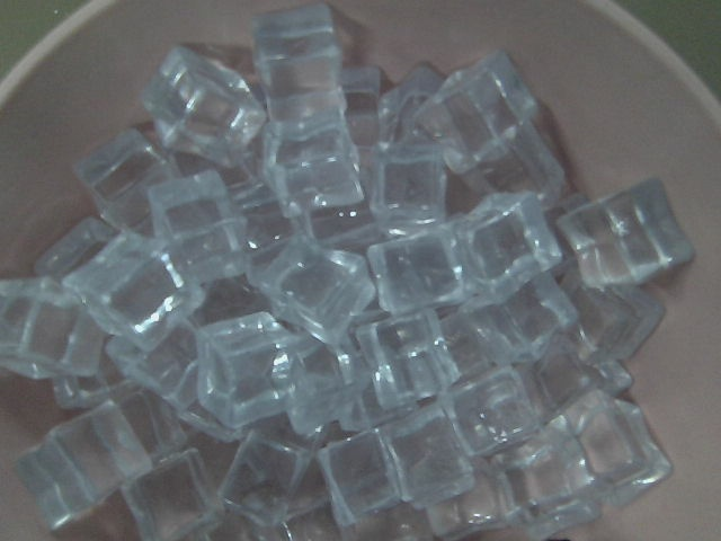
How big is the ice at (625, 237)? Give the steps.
Real size ≈ 2.8 cm
Edges: (606, 197), (646, 281)
Apparent size = sqrt((646 - 606)^2 + (281 - 197)^2) = 93 px
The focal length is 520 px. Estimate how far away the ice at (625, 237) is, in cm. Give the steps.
Depth = focal length * real size / apparent size = 520 * 2.8 / 93 = 15.7 cm
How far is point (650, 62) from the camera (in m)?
0.13
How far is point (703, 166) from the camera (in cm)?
13.1
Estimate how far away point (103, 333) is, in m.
0.16
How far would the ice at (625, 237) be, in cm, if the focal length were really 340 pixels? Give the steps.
Depth = focal length * real size / apparent size = 340 * 2.8 / 93 = 10.2 cm
